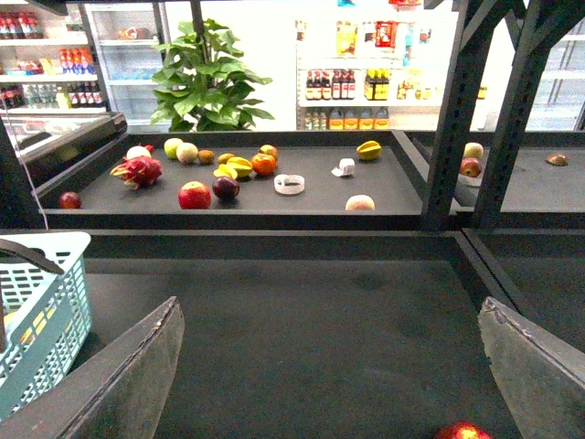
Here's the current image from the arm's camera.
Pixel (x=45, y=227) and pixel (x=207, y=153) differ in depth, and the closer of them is pixel (x=45, y=227).
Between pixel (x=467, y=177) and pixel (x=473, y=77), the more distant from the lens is pixel (x=467, y=177).
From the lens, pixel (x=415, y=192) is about 1149 millimetres away.
